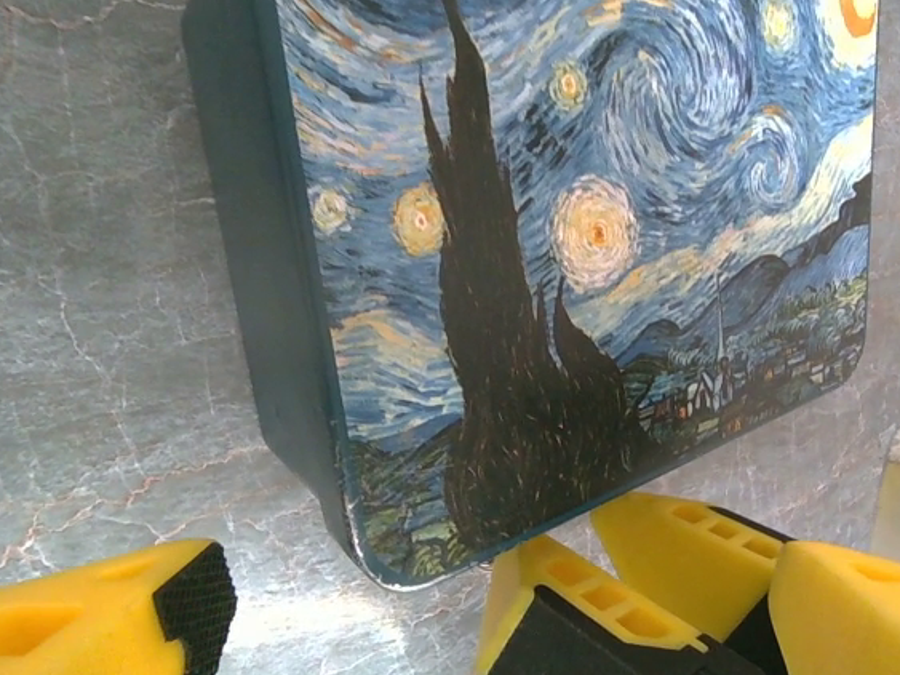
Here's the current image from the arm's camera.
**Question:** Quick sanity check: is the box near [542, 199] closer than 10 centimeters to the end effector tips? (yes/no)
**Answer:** yes

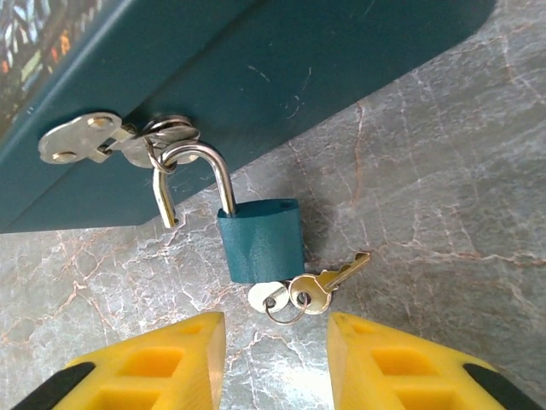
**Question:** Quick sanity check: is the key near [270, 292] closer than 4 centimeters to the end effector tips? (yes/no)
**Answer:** yes

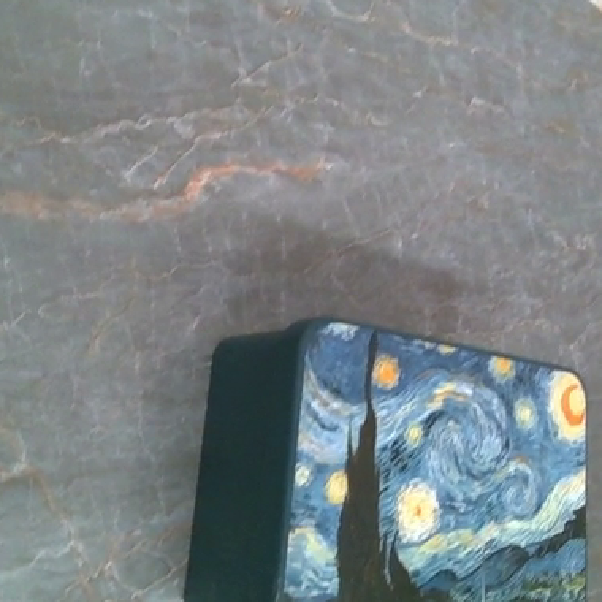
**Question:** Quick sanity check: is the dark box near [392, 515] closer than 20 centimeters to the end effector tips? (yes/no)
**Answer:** yes

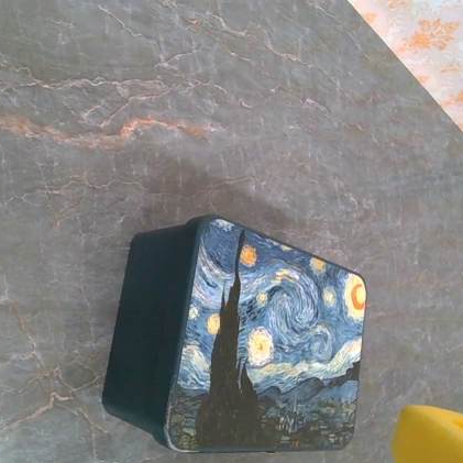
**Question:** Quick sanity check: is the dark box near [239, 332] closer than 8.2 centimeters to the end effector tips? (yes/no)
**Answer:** no

